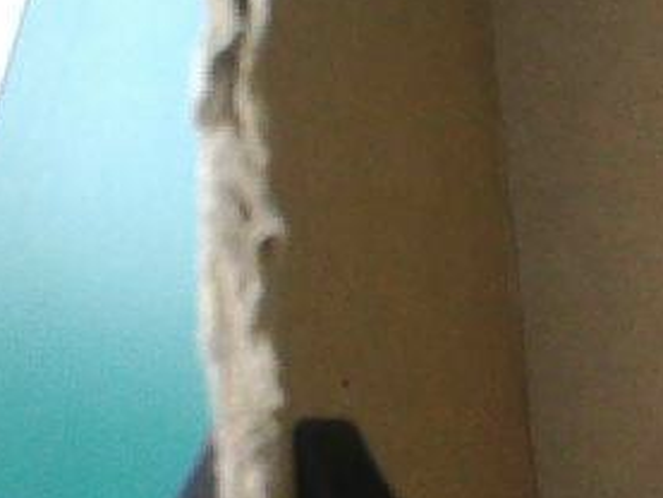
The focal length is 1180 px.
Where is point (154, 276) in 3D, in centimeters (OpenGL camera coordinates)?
(-9.0, -1.4, -59.8)

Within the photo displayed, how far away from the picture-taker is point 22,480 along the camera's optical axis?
0.631 m

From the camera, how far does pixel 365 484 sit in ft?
0.334

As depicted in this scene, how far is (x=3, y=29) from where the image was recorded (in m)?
2.116

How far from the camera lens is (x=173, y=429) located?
570 mm

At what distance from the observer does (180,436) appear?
0.566 m

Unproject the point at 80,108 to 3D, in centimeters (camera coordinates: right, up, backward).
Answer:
(-14.1, 7.9, -65.8)

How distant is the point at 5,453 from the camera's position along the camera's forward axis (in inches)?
25.37

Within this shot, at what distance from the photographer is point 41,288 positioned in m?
0.650

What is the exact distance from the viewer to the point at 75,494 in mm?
604

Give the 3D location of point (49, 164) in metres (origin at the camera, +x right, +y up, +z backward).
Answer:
(-0.161, 0.048, -0.666)

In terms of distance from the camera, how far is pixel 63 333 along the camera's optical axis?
2.075 feet
